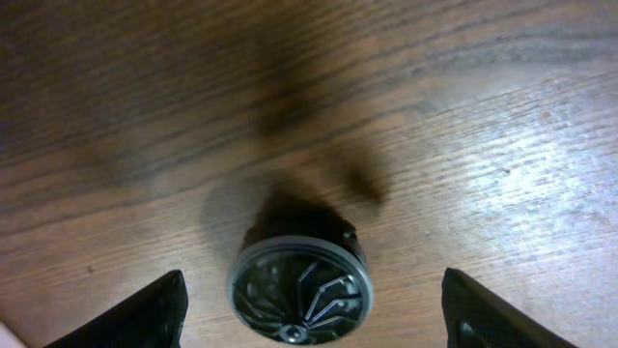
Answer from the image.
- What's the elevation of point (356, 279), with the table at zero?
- 2.2 centimeters
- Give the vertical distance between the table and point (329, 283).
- 2.5 centimeters
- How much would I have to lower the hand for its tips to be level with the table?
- 3.2 centimeters
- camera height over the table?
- 9.9 centimeters
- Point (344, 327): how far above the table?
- 2.5 centimeters
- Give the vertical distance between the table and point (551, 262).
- 0.0 centimeters
